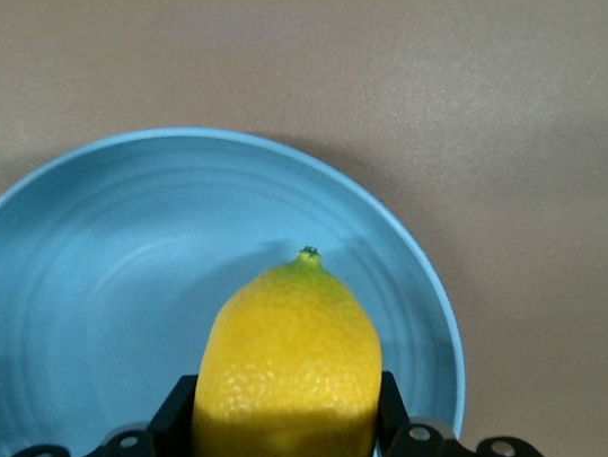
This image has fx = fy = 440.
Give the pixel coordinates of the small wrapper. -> no small wrapper in view
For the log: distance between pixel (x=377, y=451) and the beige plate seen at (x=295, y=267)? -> not in frame
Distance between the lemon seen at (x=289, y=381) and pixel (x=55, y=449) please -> about 60 mm
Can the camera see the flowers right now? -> no
